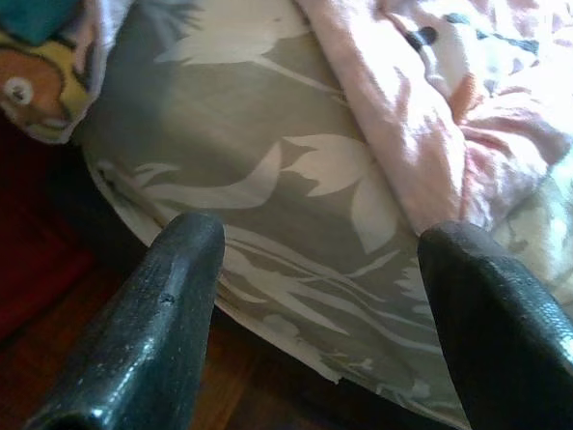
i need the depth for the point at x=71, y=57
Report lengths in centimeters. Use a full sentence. The estimated depth of the point at x=71, y=57 from the camera is 17.5 centimeters.
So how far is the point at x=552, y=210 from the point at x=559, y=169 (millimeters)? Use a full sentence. distance from the point at x=552, y=210 to the point at x=559, y=169 is roughly 22 millimeters
